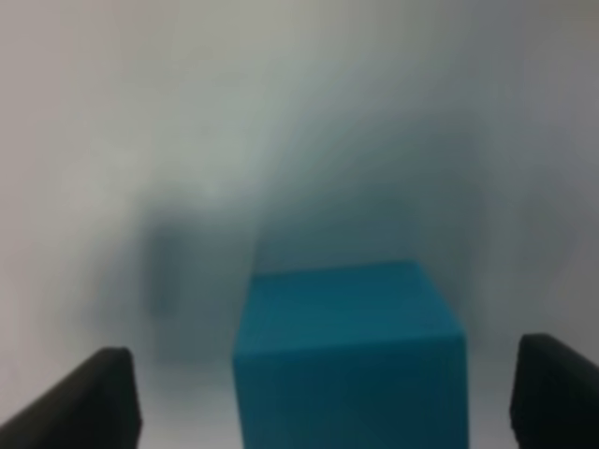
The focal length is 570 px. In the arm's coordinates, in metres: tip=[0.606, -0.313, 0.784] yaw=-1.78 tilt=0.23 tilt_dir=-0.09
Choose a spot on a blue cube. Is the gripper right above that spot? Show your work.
Blue cube: pixel (348, 355)
Where the gripper would land: (313, 367)
Gap right in the picture ≈ 0.006 m
Gap up in the picture ≈ 0.010 m
Picture right, in the arm's axes = (cos(yaw), sin(yaw)) = (cos(-1.78), sin(-1.78)) = (-0.208, -0.978)
Picture up, in the arm's axes = (-sin(yaw), cos(yaw)) = (0.978, -0.208)
Move = gap right × picture right + gap up × picture up = 0.006 × (-0.208, -0.978) + 0.010 × (0.978, -0.208) = (0.009, -0.008) m
New position = tip + move = (0.606, -0.313) + (0.009, -0.008) = (0.615, -0.321) m
Length of the move = √(0.009² + (-0.008)²) = 0.012 m
Lined up (within 0.02 m)? 0.012 < 0.02, so yes
